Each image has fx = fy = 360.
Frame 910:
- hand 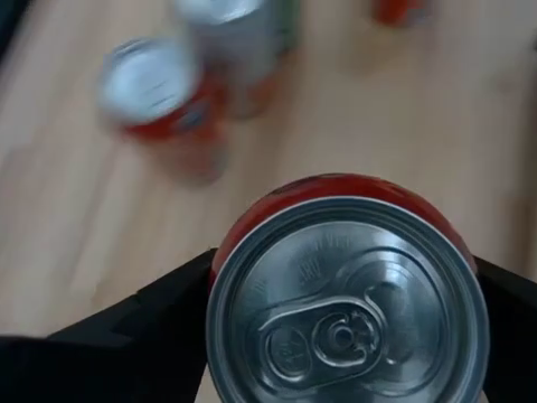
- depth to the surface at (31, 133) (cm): 34.3
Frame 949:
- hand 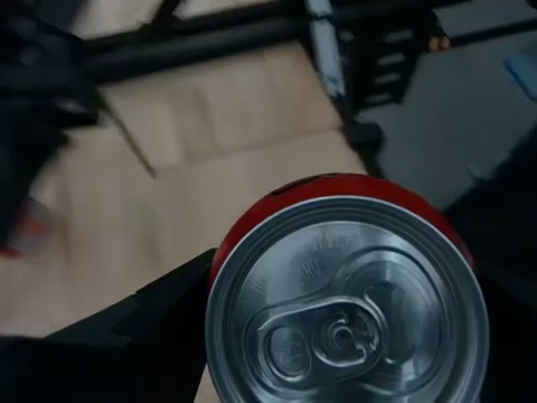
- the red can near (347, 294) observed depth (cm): 6.8
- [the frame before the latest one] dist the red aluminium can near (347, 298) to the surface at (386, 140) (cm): 28.9
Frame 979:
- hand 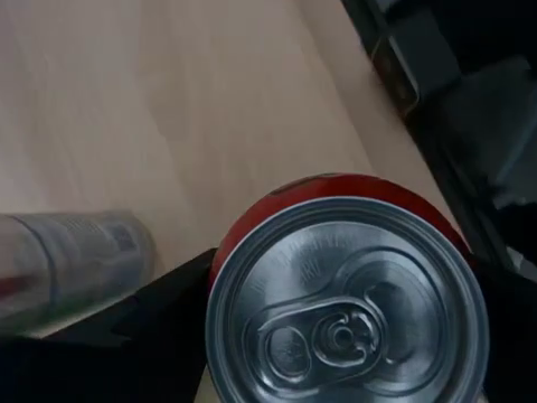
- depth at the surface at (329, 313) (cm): 6.7
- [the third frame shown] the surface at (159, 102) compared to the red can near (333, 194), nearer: red can near (333, 194)
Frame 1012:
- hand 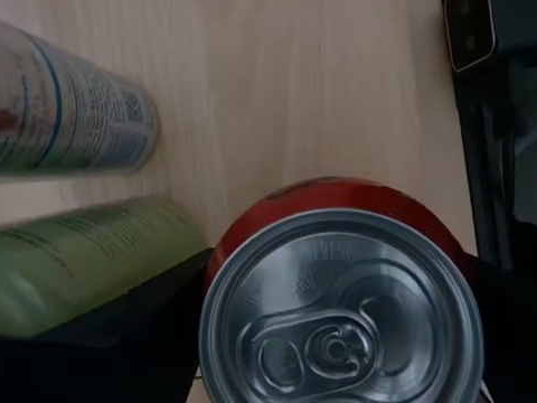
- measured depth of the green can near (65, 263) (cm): 10.4
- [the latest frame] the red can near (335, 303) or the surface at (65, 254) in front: red can near (335, 303)
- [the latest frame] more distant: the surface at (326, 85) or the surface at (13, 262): surface at (326, 85)
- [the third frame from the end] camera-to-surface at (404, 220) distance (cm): 6.8
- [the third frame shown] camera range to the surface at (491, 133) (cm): 21.6
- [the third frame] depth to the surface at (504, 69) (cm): 21.4
